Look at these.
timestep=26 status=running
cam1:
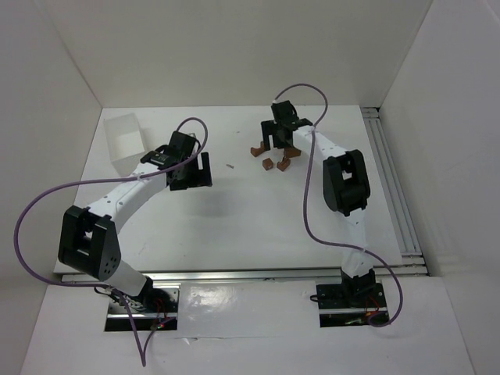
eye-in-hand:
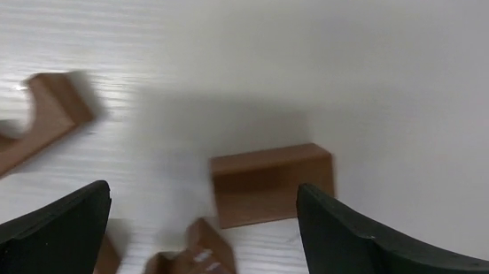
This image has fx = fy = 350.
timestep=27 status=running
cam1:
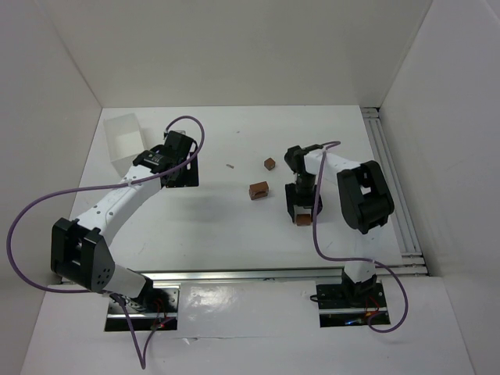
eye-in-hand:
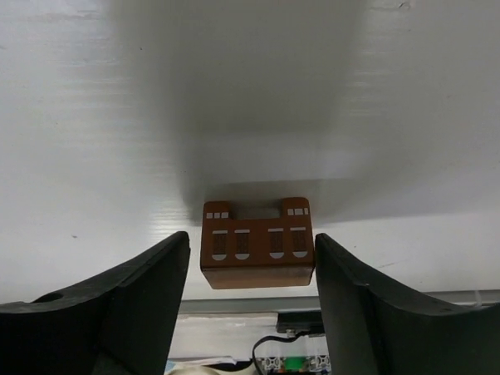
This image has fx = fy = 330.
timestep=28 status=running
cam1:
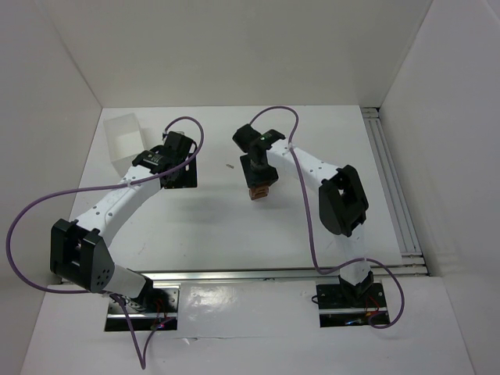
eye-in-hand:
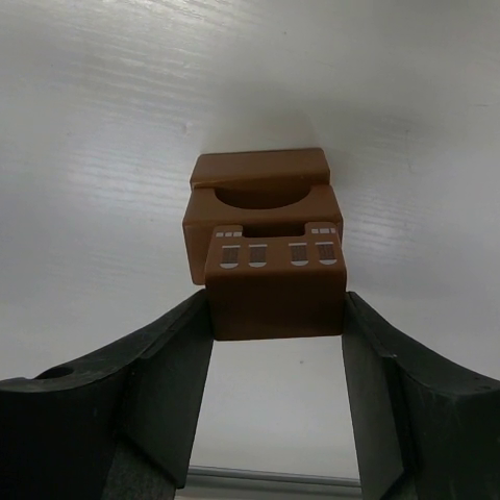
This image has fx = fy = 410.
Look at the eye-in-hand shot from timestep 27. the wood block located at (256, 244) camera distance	13 cm
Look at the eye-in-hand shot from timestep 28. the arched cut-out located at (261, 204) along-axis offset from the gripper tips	5 cm
